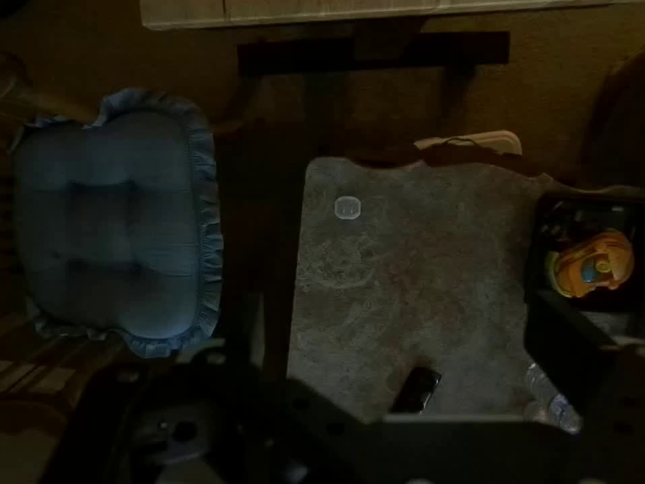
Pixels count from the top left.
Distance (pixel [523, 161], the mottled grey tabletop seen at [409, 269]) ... 23.8 cm.
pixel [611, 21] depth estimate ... 124.1 cm.
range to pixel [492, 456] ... 8.8 cm.
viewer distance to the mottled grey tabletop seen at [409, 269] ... 78.3 cm.
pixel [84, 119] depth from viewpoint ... 87.3 cm.
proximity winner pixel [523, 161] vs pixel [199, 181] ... Pixel [523, 161].
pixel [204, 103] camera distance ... 132.3 cm.
